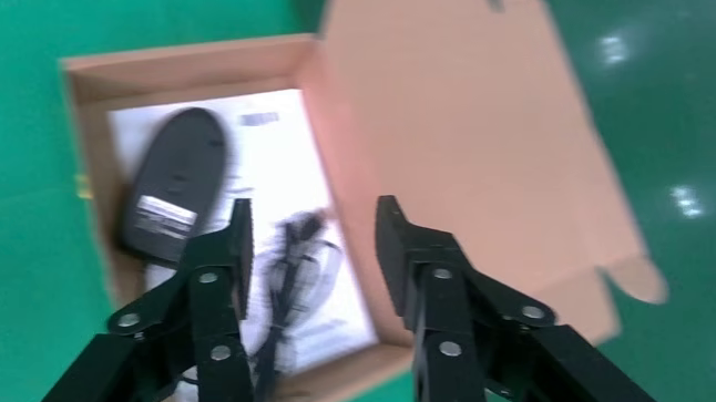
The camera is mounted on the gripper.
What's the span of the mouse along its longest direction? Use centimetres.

roughly 10.6 cm

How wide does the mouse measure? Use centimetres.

roughly 5.3 cm

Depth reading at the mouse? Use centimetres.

roughly 30.6 cm

